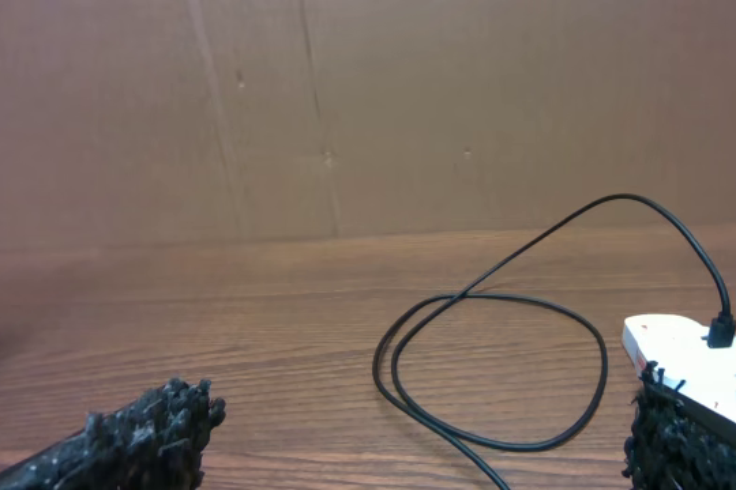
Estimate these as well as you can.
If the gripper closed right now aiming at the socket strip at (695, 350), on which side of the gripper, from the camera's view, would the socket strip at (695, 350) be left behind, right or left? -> right
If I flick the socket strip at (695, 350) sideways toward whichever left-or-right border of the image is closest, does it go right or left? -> right
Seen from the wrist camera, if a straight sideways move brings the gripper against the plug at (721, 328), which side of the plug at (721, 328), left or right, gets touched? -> left
